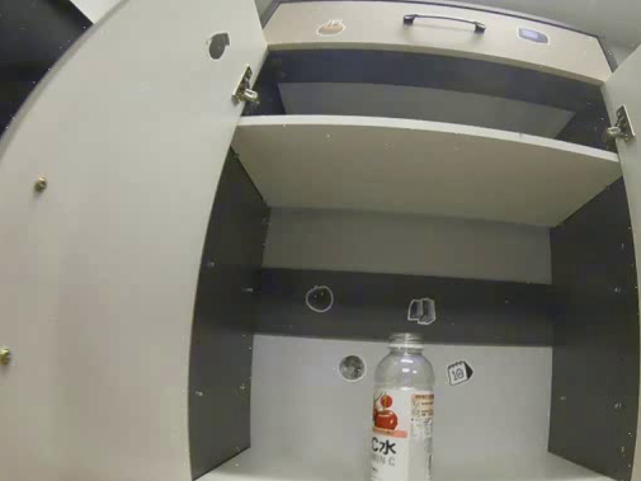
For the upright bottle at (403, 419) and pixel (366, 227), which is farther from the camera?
pixel (366, 227)

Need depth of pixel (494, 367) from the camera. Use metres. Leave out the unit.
0.547

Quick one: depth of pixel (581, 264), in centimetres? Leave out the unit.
48.0

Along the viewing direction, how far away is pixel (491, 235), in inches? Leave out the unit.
24.0

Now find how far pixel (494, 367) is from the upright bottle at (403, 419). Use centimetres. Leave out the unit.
29.0

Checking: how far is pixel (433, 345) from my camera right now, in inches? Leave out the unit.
22.3

